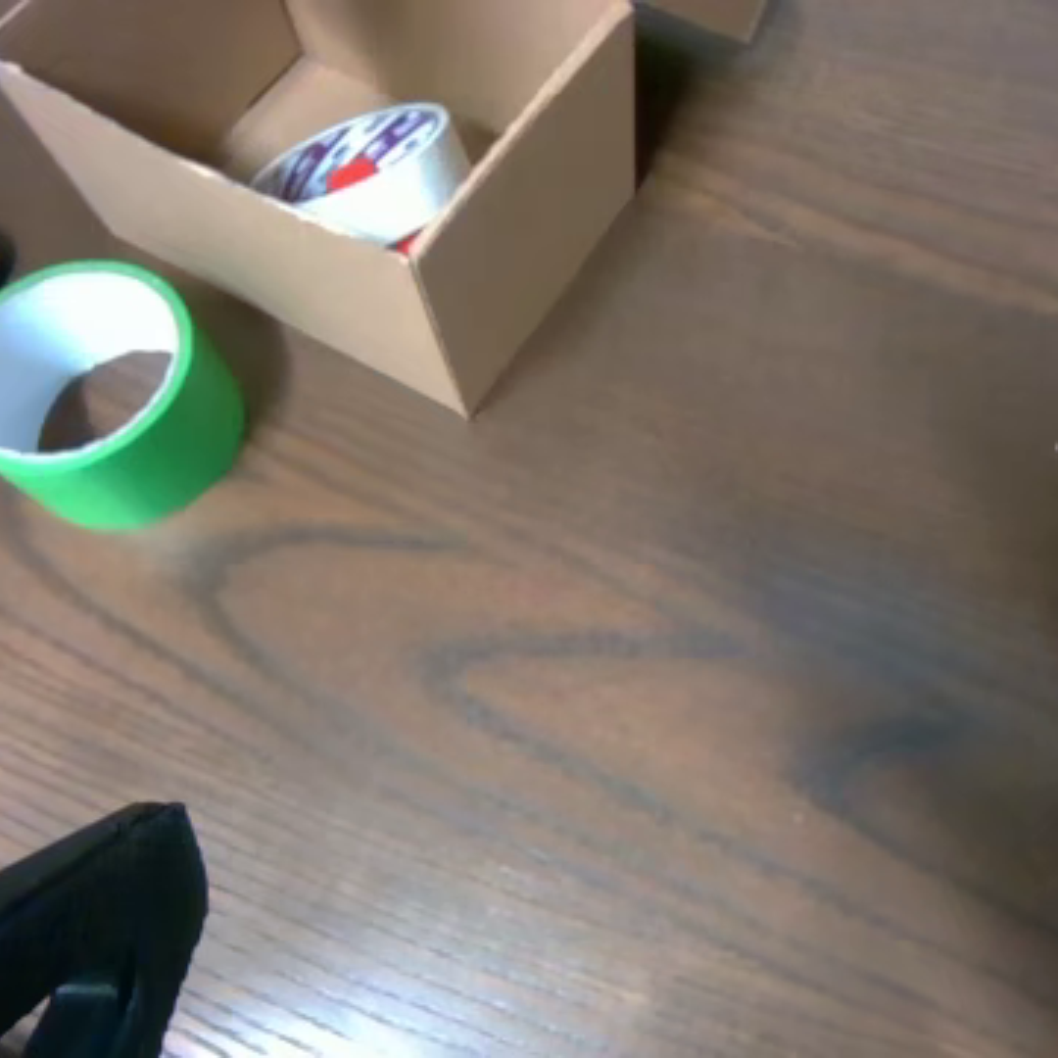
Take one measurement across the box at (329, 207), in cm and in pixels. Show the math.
Physical span ~ 22.0 cm
Opposite edges: (92, 207), (621, 207)
Apparent span = 621 - 92 = 529 px
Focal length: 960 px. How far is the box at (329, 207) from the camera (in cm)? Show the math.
Distance from the camera = focal length * physical span / apparent span = 960 * 22.0 / 529 = 39.9 cm
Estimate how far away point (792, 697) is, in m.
0.34
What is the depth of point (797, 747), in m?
0.33
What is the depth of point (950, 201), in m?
0.42
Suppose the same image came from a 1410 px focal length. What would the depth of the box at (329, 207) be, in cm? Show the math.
Distance from the camera = focal length * physical span / apparent span = 1410 * 22.0 / 529 = 58.6 cm
